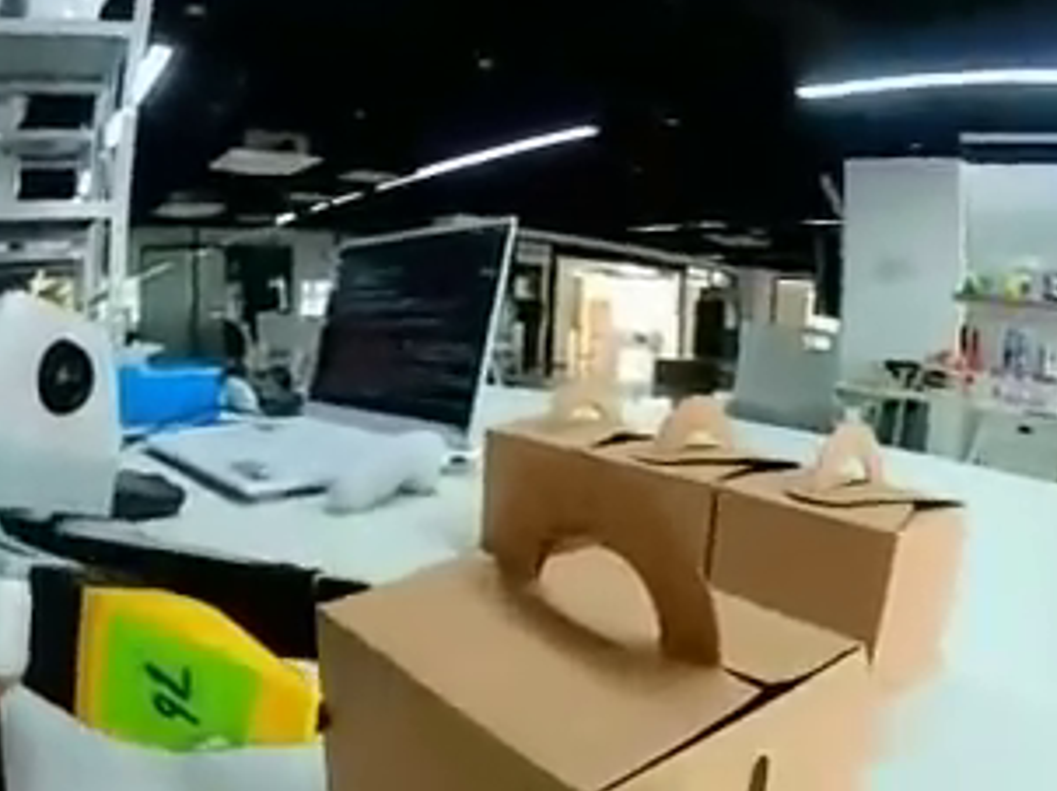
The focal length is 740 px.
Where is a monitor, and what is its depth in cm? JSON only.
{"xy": [414, 306], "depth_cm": 83.1}
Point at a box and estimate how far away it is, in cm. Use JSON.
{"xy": [547, 701], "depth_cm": 13.4}
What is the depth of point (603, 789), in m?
0.11
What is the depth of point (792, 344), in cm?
310.7
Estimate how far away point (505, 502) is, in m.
0.48
